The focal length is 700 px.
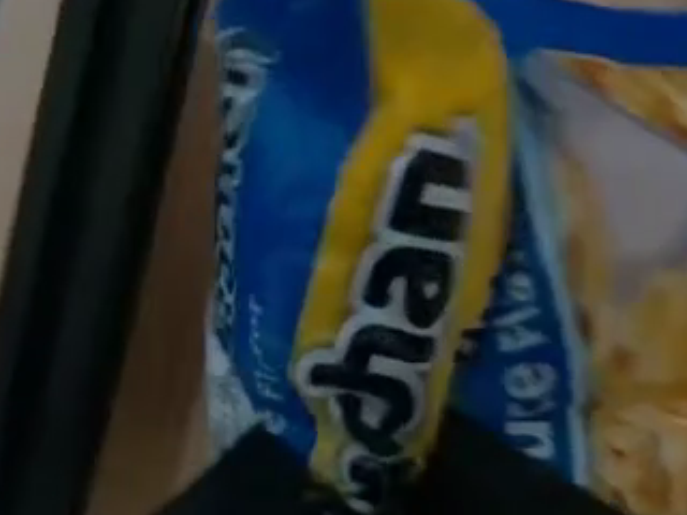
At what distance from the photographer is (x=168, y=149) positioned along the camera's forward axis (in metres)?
0.12

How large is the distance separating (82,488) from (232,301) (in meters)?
0.07

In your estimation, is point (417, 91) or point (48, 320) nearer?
point (417, 91)

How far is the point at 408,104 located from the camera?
6.8 centimetres

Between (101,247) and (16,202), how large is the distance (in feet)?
0.05

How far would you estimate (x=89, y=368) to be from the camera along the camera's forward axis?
0.384ft

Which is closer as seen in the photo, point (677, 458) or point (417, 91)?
point (417, 91)

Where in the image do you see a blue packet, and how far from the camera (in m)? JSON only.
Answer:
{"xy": [475, 239], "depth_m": 0.074}

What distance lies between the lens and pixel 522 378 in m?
0.08

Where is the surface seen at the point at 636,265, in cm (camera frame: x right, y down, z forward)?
(3.6, 0.1, 8.8)

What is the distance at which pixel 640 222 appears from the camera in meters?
0.09

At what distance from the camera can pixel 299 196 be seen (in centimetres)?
7.2

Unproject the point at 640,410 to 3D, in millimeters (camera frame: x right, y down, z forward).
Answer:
(38, 20, 90)

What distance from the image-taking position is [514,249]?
83mm

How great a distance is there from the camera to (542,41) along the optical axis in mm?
89

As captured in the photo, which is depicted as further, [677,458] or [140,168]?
[140,168]

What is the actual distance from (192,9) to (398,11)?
0.210ft
